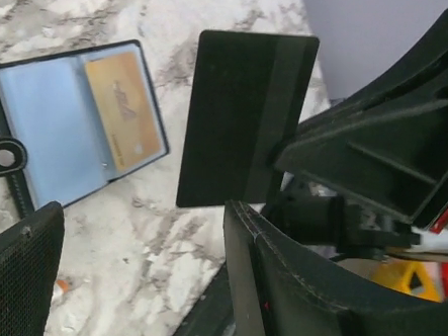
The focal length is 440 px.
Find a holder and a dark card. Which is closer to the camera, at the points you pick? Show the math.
Holder: pixel (71, 127), depth ≈ 30.7 cm
Dark card: pixel (248, 115), depth ≈ 19.2 cm
Depths: 19.2 < 30.7
Closer: dark card
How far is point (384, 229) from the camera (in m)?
0.472
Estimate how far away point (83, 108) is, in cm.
31.5
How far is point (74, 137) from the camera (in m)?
0.308
